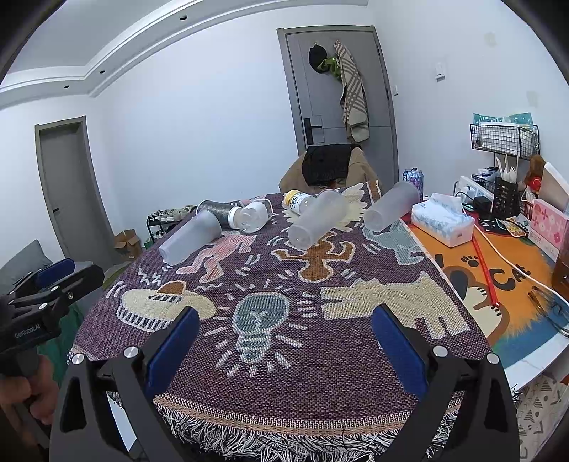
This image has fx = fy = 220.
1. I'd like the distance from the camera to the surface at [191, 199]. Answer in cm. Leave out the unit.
205.8
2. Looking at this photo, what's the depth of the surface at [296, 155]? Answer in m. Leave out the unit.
1.795
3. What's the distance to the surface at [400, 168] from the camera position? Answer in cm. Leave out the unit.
166.2
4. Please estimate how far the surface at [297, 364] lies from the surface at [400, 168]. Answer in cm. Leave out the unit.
194.4
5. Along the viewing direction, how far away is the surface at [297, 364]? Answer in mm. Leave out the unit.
211
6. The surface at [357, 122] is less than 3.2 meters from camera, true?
Yes.
